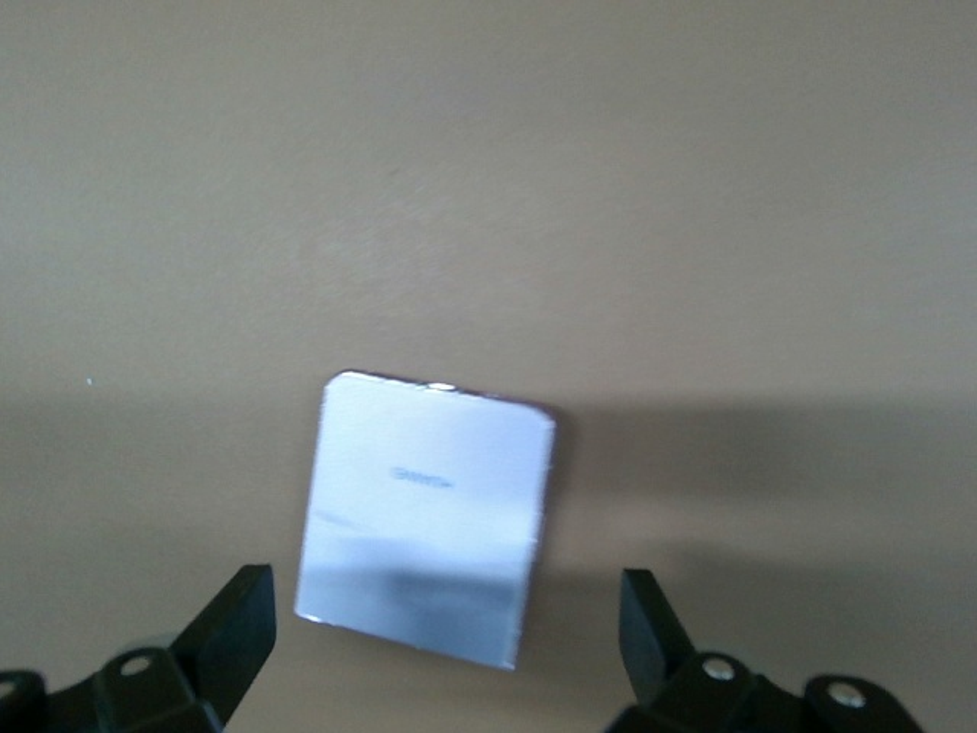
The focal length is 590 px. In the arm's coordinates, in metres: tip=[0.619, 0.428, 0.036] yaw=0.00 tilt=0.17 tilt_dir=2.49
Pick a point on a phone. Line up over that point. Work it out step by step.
Phone: at (425, 519)
Where the gripper would land: (468, 555)
Gap right in the image ≈ -0.014 m
Gap up in the image ≈ 0.011 m
Image right, in the arm's axes = (cos(yaw), sin(yaw)) = (cos(0.00), sin(0.00)) = (1.000, 0.000)
Image up, in the arm's axes = (-sin(yaw), cos(yaw)) = (0.000, 1.000)
Move = gap right · image right + gap up · image up = -0.014 · (1.000, 0.000) + 0.011 · (0.000, 1.000) = (-0.014, 0.011) m
New position = tip + move = (0.619, 0.428) + (-0.014, 0.011) = (0.605, 0.439) m
Length of the move = √((-0.014)² + 0.011²) = 0.018 m
Lined up to begin with (within 0.02 m)? 0.018 < 0.02, so yes
